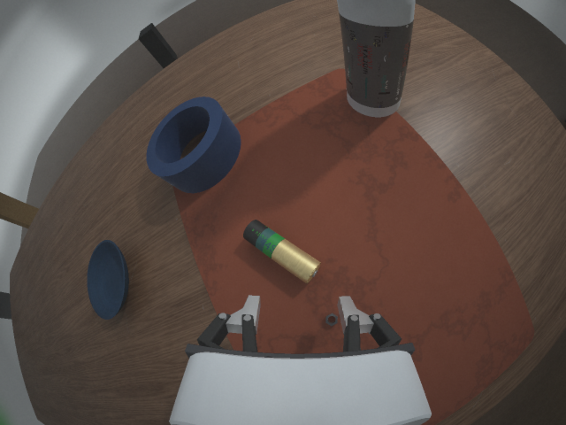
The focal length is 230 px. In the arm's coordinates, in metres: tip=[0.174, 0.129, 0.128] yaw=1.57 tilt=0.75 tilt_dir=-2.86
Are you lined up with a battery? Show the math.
Battery: pixel (281, 251)
Going straight down, the gripper lands at: (309, 297)
Error right in the picture ≈ -0.020 m
Error up in the picture ≈ 0.039 m
Picture right, in the arm's axes = (cos(yaw), sin(yaw)) = (cos(1.57), sin(1.57)) = (0.001, 1.000)
Picture up, in the arm's axes = (-sin(yaw), cos(yaw)) = (-1.000, 0.001)
Move = error right × picture right + error up × picture up = -0.020 × (0.001, 1.000) + 0.039 × (-1.000, 0.001) = (-0.039, -0.020) m
Goal = tip + move = (0.174, 0.129) + (-0.039, -0.020) = (0.135, 0.109) m
Distance to move = √((-0.039)² + (-0.020)²) = 0.044 m
Lined up (within 0.02 m)? 0.044 ≥ 0.02, so no
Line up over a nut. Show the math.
Nut: pixel (332, 323)
Going straight down, the gripper lands at: (309, 297)
Error right in the picture ≈ 0.020 m
Error up in the picture ≈ -0.022 m
Picture right, in the arm's axes = (cos(yaw), sin(yaw)) = (cos(1.57), sin(1.57)) = (0.001, 1.000)
Picture up, in the arm's axes = (-sin(yaw), cos(yaw)) = (-1.000, 0.001)
Move = error right × picture right + error up × picture up = 0.020 × (0.001, 1.000) + (-0.022) × (-1.000, 0.001) = (0.022, 0.020) m
Goal = tip + move = (0.174, 0.129) + (0.022, 0.020) = (0.196, 0.149) m
Distance to move = √(0.022² + 0.020²) = 0.030 m
Already lined up (within 0.02 m)? 0.030 ≥ 0.02, so no
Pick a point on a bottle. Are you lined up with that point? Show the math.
Bottle: pixel (376, 52)
Going straight down, the gripper lands at: (309, 297)
Error right in the picture ≈ 0.072 m
Error up in the picture ≈ 0.182 m
Picture right, in the arm's axes = (cos(yaw), sin(yaw)) = (cos(1.57), sin(1.57)) = (0.001, 1.000)
Picture up, in the arm's axes = (-sin(yaw), cos(yaw)) = (-1.000, 0.001)
Move = error right × picture right + error up × picture up = 0.072 × (0.001, 1.000) + 0.182 × (-1.000, 0.001) = (-0.182, 0.072) m
Goal = tip + move = (0.174, 0.129) + (-0.182, 0.072) = (-0.008, 0.201) m
Distance to move = √((-0.182)² + 0.072²) = 0.196 m
Lined up (within 0.02 m)? 0.196 ≥ 0.02, so no
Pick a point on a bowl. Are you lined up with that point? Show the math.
Bowl: pixel (107, 280)
Going straight down, the gripper lands at: (309, 297)
Error right in the picture ≈ -0.287 m
Error up in the picture ≈ -0.012 m (as if seen from straight overhead; perspective puts the point's pixel above the landing spot)
Picture right, in the arm's axes = (cos(yaw), sin(yaw)) = (cos(1.57), sin(1.57)) = (0.001, 1.000)
Picture up, in the arm's axes = (-sin(yaw), cos(yaw)) = (-1.000, 0.001)
Move = error right × picture right + error up × picture up = -0.287 × (0.001, 1.000) + (-0.012) × (-1.000, 0.001) = (0.012, -0.287) m
Goal = tip + move = (0.174, 0.129) + (0.012, -0.287) = (0.186, -0.158) m
Distance to move = √(0.012² + (-0.287)²) = 0.287 m
Lined up (within 0.02 m)? 0.287 ≥ 0.02, so no
